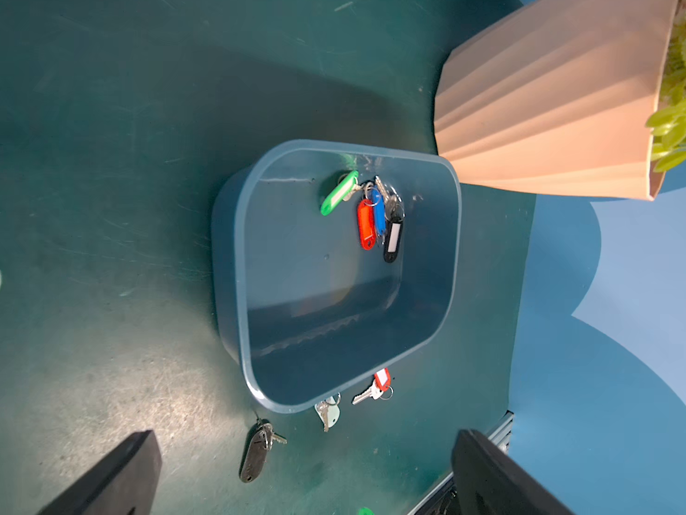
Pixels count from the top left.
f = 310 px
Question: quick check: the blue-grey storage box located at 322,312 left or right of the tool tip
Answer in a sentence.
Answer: In the photo, the blue-grey storage box located at 322,312 is found to the right of the gripper.

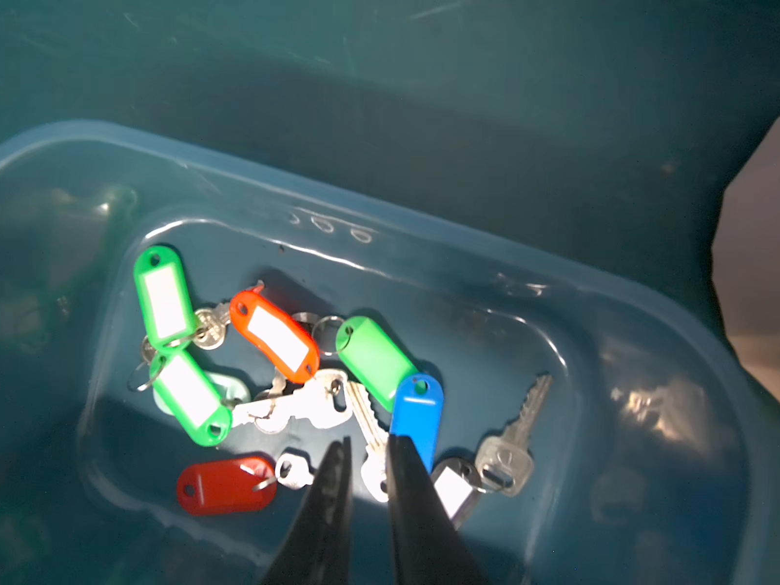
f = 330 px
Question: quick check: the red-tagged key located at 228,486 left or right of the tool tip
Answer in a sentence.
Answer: In the photo, the red-tagged key located at 228,486 is found to the left of the gripper.

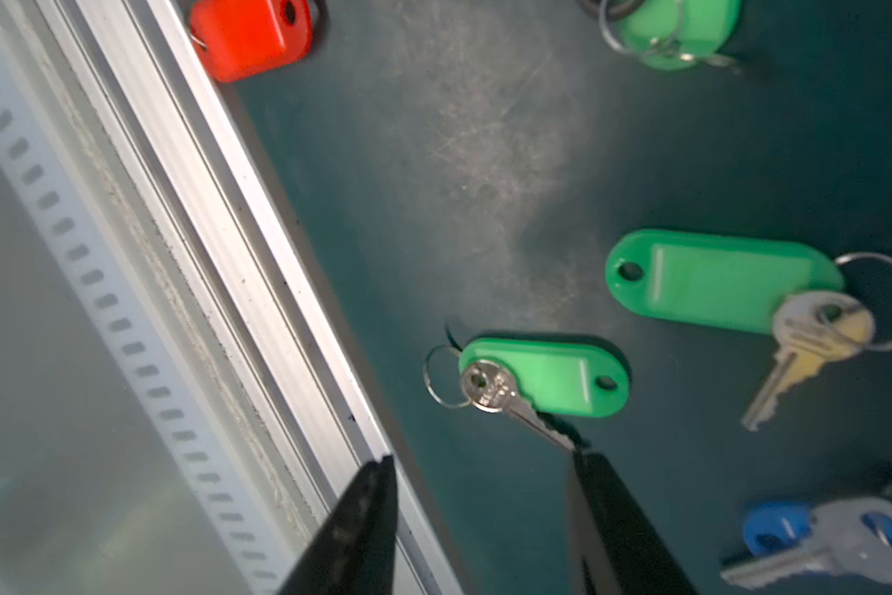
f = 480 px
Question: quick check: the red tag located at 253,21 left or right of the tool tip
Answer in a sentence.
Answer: In the photo, the red tag located at 253,21 is found to the left of the gripper.

